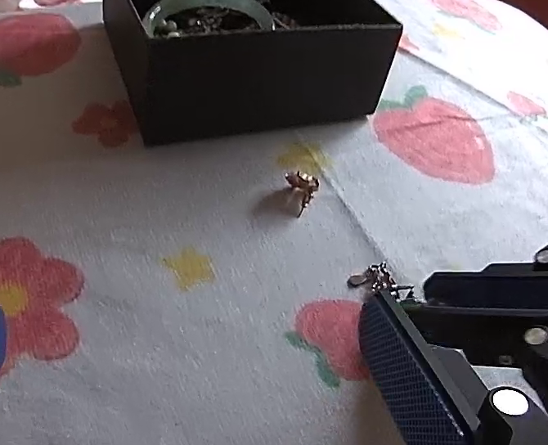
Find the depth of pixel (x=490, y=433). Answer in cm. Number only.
7.4
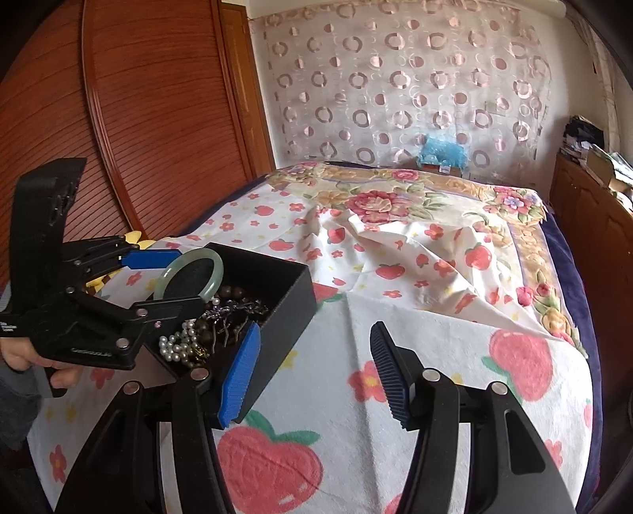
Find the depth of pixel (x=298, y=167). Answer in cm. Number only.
130.2
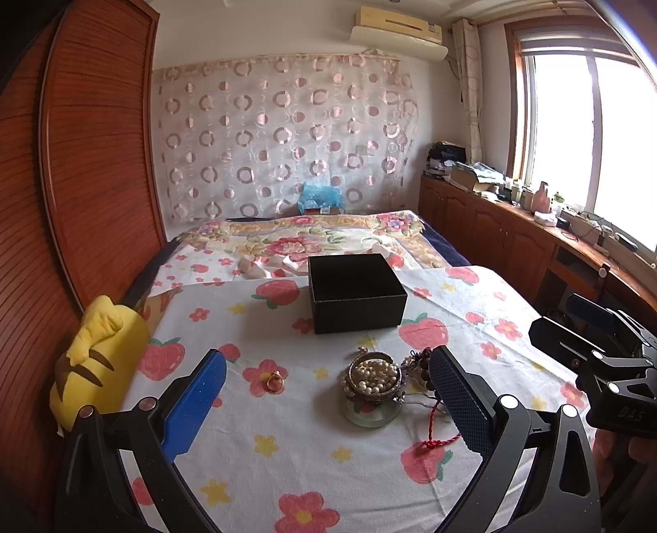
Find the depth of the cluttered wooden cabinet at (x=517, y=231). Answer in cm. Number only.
119.1
